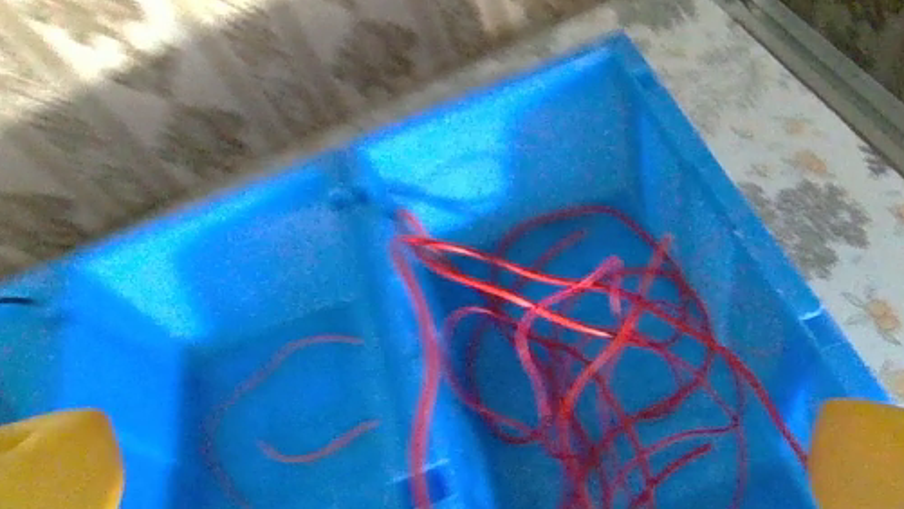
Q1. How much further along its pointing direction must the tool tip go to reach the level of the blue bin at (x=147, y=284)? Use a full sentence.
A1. Only counting the approach direction, the blue bin at (x=147, y=284) is forward of the fingertip plane by 24.2 centimeters.

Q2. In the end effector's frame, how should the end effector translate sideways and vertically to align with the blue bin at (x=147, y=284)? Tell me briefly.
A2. Go 16.3 centimeters to the left and 13.8 centimeters down.

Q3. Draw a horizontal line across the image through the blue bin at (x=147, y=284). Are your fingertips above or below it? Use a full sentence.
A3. In the image, the fingertips are below the blue bin at (x=147, y=284).

